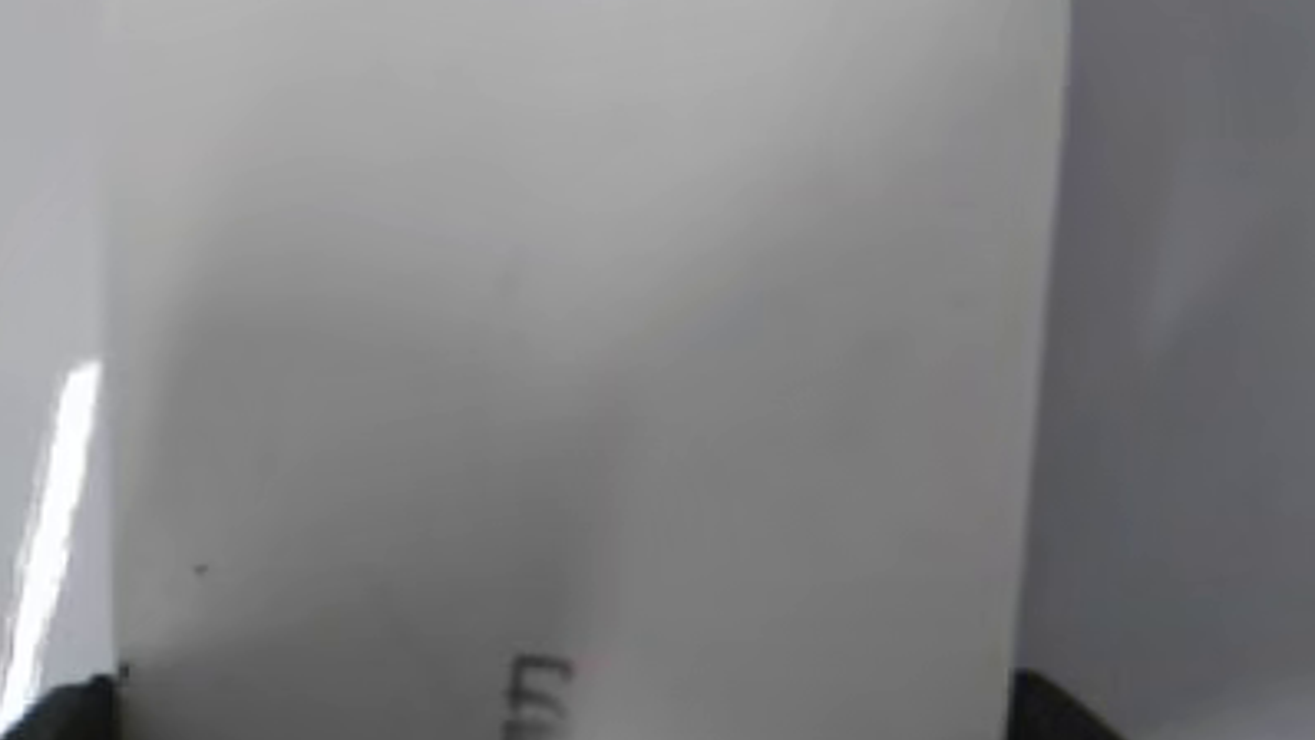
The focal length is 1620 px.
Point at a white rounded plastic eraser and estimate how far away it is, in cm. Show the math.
Position in the image: (586, 130)
Edge pixels: (117, 540), (1022, 540)
Span in pixels = 1022 - 117 = 905 px
Real span ≈ 6.0 cm
Depth = focal length * real span / span in pixels = 1620 * 6.0 / 905 = 10.7 cm
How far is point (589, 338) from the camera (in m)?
0.10
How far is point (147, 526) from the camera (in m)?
0.11
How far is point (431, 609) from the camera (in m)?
0.11
